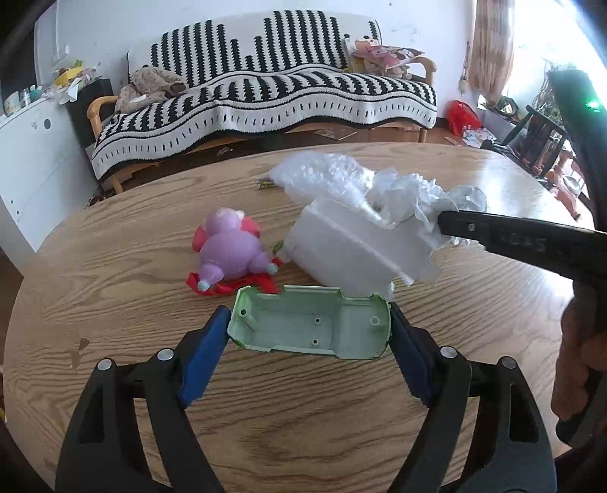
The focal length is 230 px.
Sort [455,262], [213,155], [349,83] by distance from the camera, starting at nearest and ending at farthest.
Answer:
[455,262] < [349,83] < [213,155]

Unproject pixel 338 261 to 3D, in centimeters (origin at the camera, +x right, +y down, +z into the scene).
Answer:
(2.4, 1.1, 16.3)

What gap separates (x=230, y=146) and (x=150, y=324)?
1416 millimetres

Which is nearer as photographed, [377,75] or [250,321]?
[250,321]

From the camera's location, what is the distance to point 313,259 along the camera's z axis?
6.77 inches

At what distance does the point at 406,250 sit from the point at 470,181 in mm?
275

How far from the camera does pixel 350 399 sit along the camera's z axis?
0.127m

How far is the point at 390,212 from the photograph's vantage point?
163mm

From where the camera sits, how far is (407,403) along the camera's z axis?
0.120m

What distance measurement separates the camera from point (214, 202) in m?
0.271

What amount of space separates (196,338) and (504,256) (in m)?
0.306

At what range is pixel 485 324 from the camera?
5.99 inches

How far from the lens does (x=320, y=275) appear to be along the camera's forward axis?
0.558ft

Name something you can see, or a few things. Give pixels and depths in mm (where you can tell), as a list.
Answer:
- small wrapper (266, 184)
- pale green plastic shell (311, 330): 111 mm
- striped sofa (266, 99): 742 mm
- white cabinet (27, 159)
- wooden table (114, 266): 206 mm
- clear plastic bag (323, 175)

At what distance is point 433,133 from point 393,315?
6.956ft

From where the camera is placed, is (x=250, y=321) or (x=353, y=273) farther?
(x=353, y=273)

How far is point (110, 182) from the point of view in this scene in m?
0.791

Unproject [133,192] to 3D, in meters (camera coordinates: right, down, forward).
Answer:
(-0.286, -0.088, 0.307)
